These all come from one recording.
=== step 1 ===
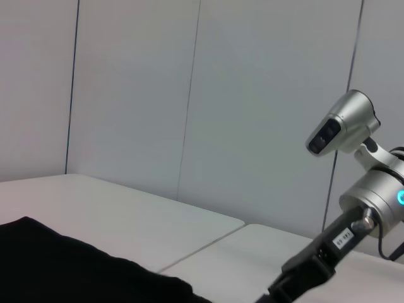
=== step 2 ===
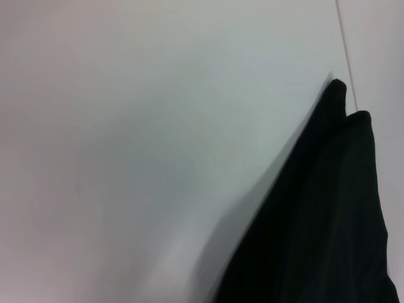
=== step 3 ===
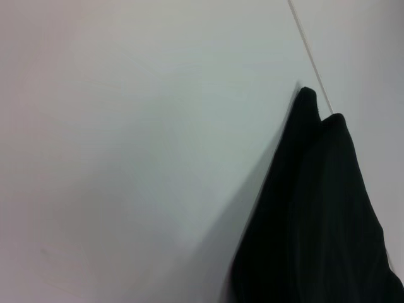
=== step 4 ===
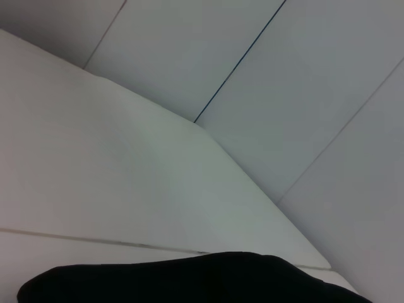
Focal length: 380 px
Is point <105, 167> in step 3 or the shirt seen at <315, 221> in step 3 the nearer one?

Point <105, 167> in step 3.

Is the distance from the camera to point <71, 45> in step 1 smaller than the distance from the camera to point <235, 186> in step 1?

No

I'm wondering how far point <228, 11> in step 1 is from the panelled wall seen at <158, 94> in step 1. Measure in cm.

Close to 27.5cm.

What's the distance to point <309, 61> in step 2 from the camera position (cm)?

Approximately 26.1cm.

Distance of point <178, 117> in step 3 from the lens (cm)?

Approximately 17.9cm.

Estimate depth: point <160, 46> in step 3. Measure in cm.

17.4cm from the camera.

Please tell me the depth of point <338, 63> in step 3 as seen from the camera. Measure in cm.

The camera is 37.2cm from point <338, 63> in step 3.

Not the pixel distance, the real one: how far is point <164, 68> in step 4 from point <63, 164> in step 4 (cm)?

Around 65.2cm.

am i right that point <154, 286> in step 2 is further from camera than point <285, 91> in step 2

No

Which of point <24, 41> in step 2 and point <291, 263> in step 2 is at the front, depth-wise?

That would be point <24, 41> in step 2.

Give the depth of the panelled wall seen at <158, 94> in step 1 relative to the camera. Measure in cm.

Estimated at 102.9cm.

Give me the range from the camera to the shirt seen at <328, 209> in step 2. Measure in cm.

About 22.6cm.

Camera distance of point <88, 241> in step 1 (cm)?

67.3cm.

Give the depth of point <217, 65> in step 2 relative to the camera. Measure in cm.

About 18.2cm from the camera.

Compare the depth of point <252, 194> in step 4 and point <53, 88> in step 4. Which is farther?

Point <252, 194> in step 4.

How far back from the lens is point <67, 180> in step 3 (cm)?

Point <67, 180> in step 3 sits about 12.9cm away.

